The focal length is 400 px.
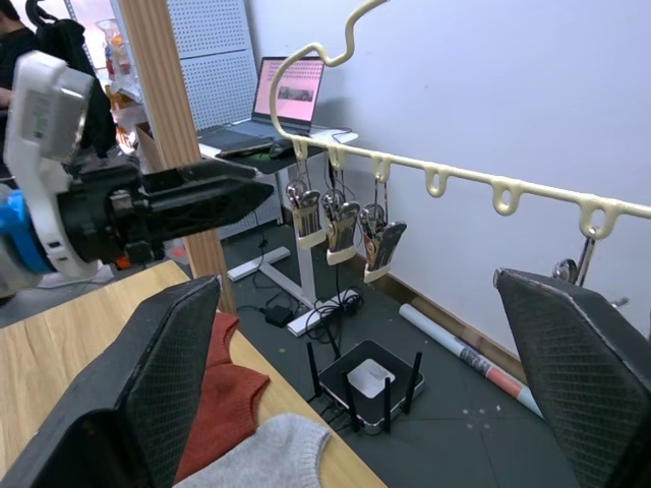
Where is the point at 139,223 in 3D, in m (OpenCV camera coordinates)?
(-0.099, -0.009, 0.210)

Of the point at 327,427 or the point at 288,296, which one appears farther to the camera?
the point at 288,296

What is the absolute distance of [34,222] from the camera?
194 mm

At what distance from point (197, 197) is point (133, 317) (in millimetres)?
145

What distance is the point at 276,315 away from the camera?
134.3cm

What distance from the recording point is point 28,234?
0.651 feet

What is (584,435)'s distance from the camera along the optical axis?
70 millimetres

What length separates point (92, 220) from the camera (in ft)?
0.66

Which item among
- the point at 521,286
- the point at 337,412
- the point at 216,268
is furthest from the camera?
the point at 337,412

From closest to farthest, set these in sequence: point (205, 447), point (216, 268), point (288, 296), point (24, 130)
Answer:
point (24, 130) → point (205, 447) → point (216, 268) → point (288, 296)

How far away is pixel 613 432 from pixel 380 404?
103.7 cm

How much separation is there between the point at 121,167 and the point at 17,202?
0.170 ft

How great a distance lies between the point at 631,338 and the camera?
0.217ft

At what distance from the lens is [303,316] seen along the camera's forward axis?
132.7cm

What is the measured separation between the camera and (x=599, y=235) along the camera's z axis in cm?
17.1

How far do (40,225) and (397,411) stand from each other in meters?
1.01

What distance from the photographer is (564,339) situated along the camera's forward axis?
77 mm

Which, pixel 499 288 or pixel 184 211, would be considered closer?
pixel 499 288

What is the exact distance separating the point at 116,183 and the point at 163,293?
0.499 feet

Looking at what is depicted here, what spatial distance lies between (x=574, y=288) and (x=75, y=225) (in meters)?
0.22

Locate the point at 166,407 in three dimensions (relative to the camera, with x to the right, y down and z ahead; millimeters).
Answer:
(-28, 29, 69)

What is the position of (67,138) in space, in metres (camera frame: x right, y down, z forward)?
(-0.119, -0.047, 0.181)

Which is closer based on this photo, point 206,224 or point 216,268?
point 206,224
